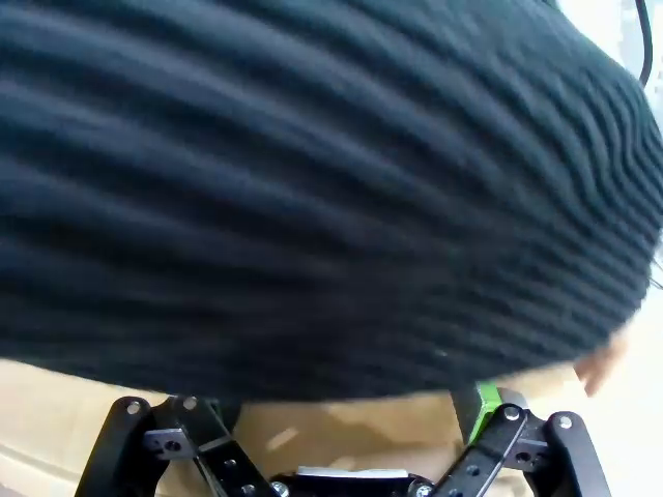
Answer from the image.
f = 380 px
1. How far is the point at (324, 447) from me, looking through this camera?
(A) 14.5 cm
(B) 9.4 cm
(C) 22.4 cm
(D) 6.1 cm
(C) 22.4 cm
2. How far is the point at (39, 458) from me, looking through this camera?
(A) 30.9 cm
(B) 17.6 cm
(B) 17.6 cm
3. How far is the point at (45, 446) from me, looking through this camera?
(A) 10.1 cm
(B) 18.4 cm
(B) 18.4 cm
4. How far is the point at (418, 415) from me, looking through this camera?
(A) 24.7 cm
(B) 45.8 cm
(A) 24.7 cm
